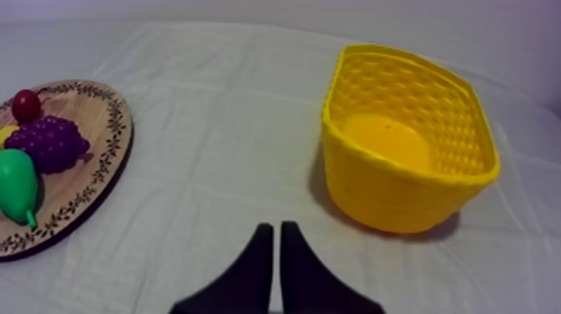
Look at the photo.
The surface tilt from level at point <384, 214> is 84 deg.
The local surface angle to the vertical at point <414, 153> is 89 deg.
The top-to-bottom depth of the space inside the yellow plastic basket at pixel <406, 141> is 0.102 m.
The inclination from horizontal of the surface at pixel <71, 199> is 9 deg.
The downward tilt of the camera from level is 46 deg.
